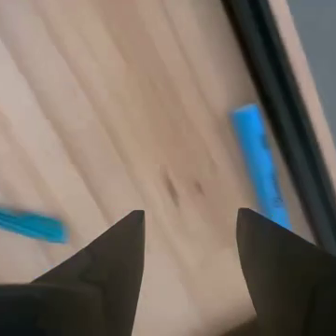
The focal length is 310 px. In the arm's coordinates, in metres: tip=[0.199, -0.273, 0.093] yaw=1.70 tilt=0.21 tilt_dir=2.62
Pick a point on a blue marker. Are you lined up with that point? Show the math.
Blue marker: pixel (258, 168)
Going straight down, the gripper lands at: (160, 166)
Offset right in the image ≈ 0.069 m
Offset up in the image ≈ 0.000 m
Image right, in the arm's axes = (cos(yaw), sin(yaw)) = (cos(1.70), sin(1.70)) = (-0.129, 0.992)
Image up, in the arm's axes = (-sin(yaw), cos(yaw)) = (-0.992, -0.129)
Move = offset right × image right + offset up × image up = 0.069 × (-0.129, 0.992) + 0.000 × (-0.992, -0.129) = (-0.009, 0.068) m
Target = tip + move = (0.199, -0.273) + (-0.009, 0.068) = (0.190, -0.205) m
Length of the move = √((-0.009)² + 0.068²) = 0.069 m
Lined up (within 0.02 m)? 0.069 ≥ 0.02, so no
